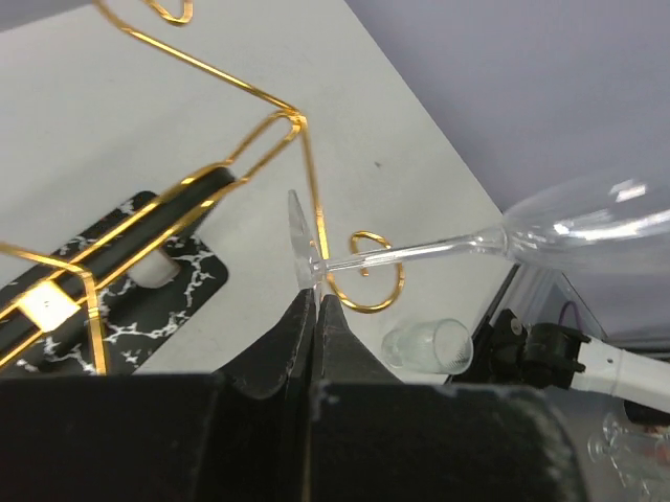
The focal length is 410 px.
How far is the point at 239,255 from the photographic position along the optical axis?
51.2 cm

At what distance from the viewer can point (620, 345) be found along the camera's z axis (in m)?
0.855

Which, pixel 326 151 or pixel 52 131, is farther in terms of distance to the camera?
pixel 326 151

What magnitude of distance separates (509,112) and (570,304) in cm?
41.7

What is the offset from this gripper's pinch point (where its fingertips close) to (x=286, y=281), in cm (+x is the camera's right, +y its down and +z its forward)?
(-5.5, 1.7, 38.6)

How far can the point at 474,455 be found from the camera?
0.096 ft

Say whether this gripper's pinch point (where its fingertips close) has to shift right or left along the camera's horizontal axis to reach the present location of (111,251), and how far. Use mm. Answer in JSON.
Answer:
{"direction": "left", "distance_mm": 101}

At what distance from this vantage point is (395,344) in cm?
56.4

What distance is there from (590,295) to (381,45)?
0.664m

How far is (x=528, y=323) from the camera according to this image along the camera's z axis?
0.762 m

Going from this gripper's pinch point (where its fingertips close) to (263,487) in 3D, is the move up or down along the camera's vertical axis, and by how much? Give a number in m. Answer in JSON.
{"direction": "down", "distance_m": 0.017}

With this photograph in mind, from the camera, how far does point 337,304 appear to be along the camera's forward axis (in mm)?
127

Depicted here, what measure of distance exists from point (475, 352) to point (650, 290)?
1.294ft

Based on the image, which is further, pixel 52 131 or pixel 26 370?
pixel 52 131

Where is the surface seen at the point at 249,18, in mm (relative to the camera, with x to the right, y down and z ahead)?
(-123, -351, 603)

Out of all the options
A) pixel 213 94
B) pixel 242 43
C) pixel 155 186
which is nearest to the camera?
pixel 155 186

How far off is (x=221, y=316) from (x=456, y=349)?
28.8 centimetres

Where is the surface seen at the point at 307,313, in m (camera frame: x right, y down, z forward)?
(-0.007, 0.016, 0.117)

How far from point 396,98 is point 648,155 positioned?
406 millimetres

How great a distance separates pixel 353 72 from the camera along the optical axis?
683 mm

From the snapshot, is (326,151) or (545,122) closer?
(326,151)

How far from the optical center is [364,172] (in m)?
0.646

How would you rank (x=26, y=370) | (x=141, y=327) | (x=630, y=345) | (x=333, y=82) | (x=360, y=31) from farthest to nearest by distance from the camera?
(x=630, y=345), (x=360, y=31), (x=333, y=82), (x=141, y=327), (x=26, y=370)

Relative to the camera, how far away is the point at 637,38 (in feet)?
1.814

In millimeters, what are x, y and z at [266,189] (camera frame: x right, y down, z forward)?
(-89, -88, 552)

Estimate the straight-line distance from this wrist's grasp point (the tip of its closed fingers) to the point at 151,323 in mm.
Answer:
338

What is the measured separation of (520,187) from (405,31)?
0.360 metres
